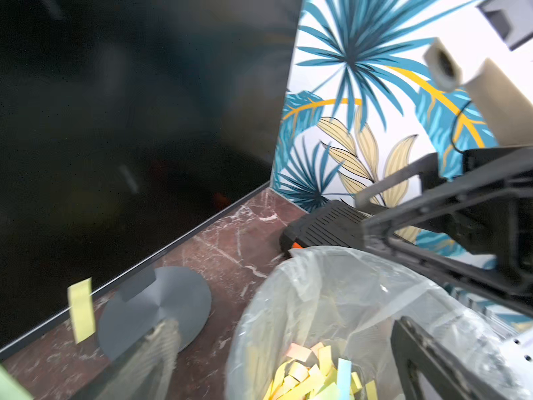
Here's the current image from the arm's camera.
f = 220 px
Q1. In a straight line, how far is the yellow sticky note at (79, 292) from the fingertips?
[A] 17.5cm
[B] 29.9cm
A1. [B]

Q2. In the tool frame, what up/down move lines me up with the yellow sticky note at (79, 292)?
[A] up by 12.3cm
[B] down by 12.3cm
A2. [B]

